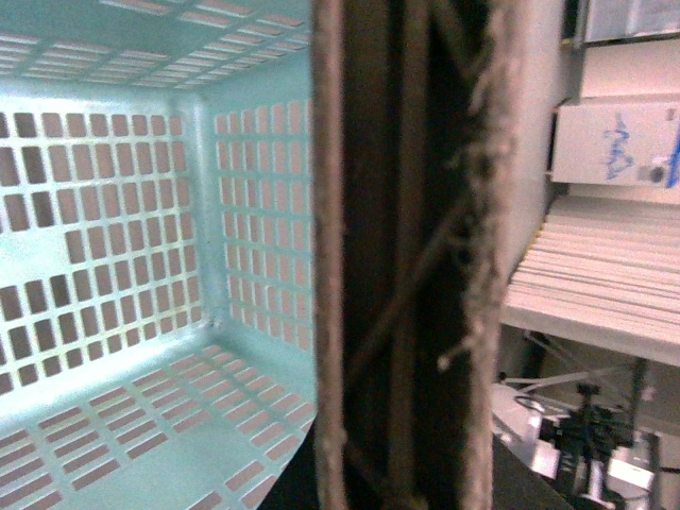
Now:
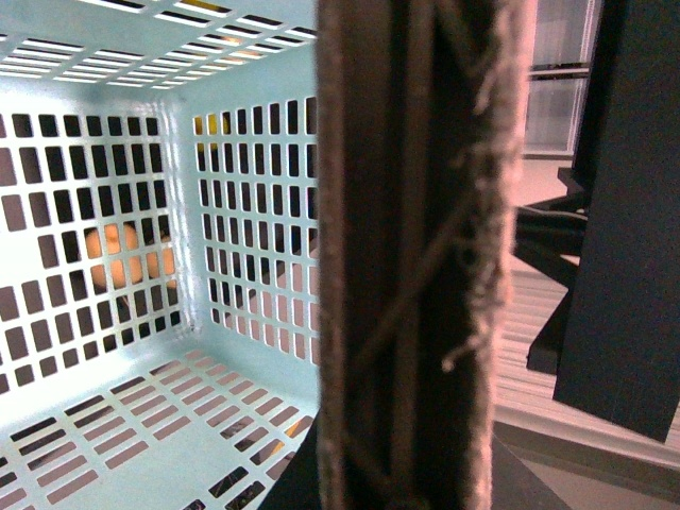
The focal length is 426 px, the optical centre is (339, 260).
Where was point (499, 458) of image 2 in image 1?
on the gripper
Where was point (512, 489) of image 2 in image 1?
on the gripper
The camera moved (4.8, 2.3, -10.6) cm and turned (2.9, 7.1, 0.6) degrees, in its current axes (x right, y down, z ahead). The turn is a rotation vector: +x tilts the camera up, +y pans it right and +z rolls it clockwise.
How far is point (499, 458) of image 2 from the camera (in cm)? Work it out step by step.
Same point in image 1: it moves with the camera, so can't triangulate
Estimated depth ≈ 6.2 cm
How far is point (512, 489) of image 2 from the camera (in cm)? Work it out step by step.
Same point in image 1: it moves with the camera, so can't triangulate
Estimated depth ≈ 5.8 cm
